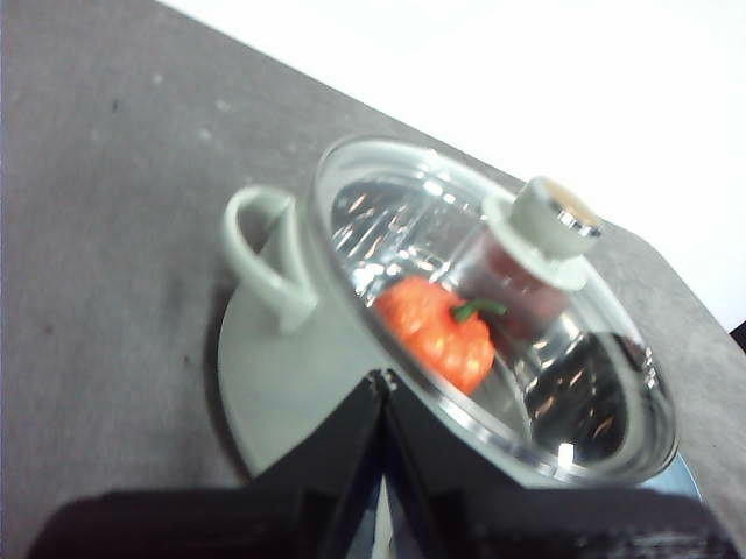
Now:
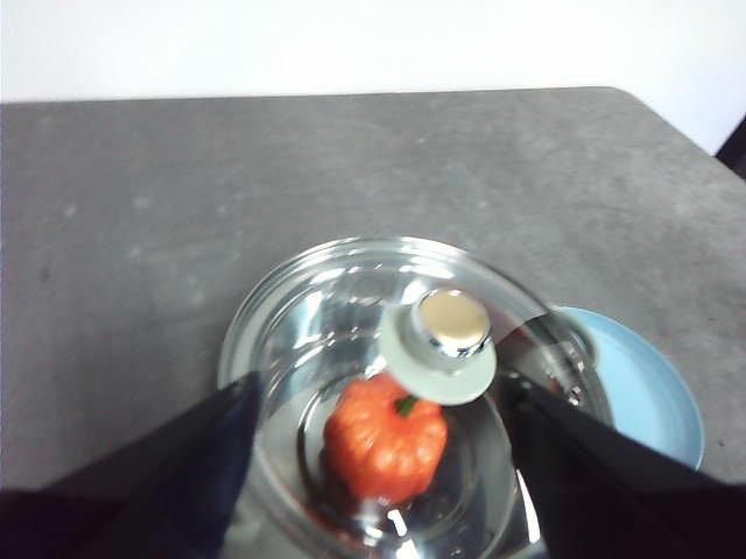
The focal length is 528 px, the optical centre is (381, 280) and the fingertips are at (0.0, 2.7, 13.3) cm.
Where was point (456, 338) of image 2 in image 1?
[572, 213]
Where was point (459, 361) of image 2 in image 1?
[567, 238]
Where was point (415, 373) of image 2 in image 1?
[518, 244]
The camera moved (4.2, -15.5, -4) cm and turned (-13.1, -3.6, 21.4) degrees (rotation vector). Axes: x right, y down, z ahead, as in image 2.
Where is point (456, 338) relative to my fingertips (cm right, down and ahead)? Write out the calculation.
Same point in image 1: (572, 213)
Lens distortion: small
Without the rotation = (572, 213) rotated by (13.1, 3.6, -21.4) degrees = (560, 3)
Parallax in y = 3 − 338 = -335 px
Pixels from centre = 3 − 280 = -277 px
Depth = (focal length × move down − pixels from centre × move ahead) ÷ parallax = (528 × (-15.5) − (-277) × (-4)) ÷ (-335) = (-8184 − 1108) ÷ (-335) = -9292 ÷ (-335) = 27.7 cm
Right of the camera = (x − centre x) × depth ÷ focal length = (456 − 381) × 27.7 ÷ 528 = 3.9 cm
Down from the camera = (y − centre y) × depth ÷ focal length = (338 − 280) × 27.7 ÷ 528 = 3.0 cm
From the fingertips = (right, down, depth) − fingertips = (3.9, 3.0, 27.7) − (0.0, 2.7, 13.3) = (3.9, 0.3, 14.4) cm
Between the fingers? no
